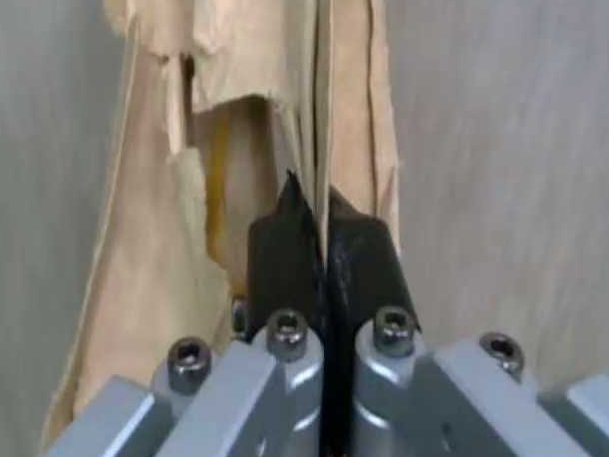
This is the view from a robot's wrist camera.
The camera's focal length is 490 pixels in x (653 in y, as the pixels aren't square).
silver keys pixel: not in the image
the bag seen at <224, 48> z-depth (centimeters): 13.3
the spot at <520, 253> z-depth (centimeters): 25.8
